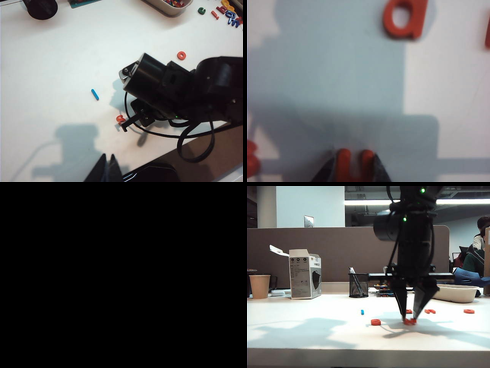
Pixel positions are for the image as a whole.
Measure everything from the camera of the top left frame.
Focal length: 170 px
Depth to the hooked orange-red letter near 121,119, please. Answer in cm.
42.5
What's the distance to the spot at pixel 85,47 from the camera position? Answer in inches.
18.8
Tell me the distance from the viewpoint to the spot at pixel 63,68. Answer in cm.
45.2
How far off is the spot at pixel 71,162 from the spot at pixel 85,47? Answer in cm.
29.7
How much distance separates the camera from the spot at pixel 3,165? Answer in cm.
37.2
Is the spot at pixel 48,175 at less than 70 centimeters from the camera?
yes
